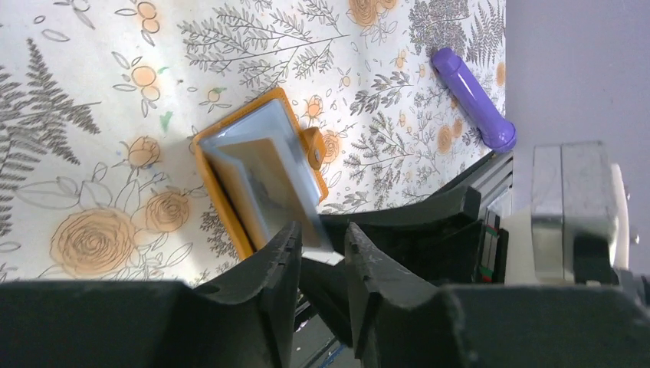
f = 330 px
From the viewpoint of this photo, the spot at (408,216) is 18.7 cm away.
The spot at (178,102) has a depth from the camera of 20.4 cm.
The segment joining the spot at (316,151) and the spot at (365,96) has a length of 9.4 cm.
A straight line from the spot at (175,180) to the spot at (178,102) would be 4.9 cm long.
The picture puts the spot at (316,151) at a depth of 26.9 cm.
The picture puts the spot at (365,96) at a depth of 32.5 cm.
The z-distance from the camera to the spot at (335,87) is 29.6 cm.
